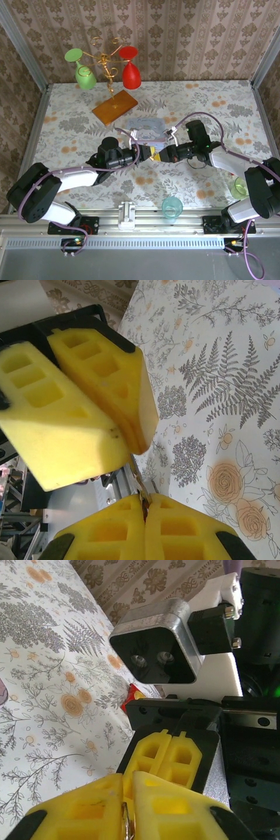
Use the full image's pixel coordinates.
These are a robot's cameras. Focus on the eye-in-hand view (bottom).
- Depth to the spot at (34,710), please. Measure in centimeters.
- 27.3 centimeters
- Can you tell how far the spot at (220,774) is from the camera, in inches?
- 4.7 inches
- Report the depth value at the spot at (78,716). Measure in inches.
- 13.2 inches
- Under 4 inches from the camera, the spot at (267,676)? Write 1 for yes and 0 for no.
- 0
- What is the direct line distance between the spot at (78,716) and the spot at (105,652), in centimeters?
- 22.5 centimeters
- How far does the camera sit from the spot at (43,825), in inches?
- 2.2 inches
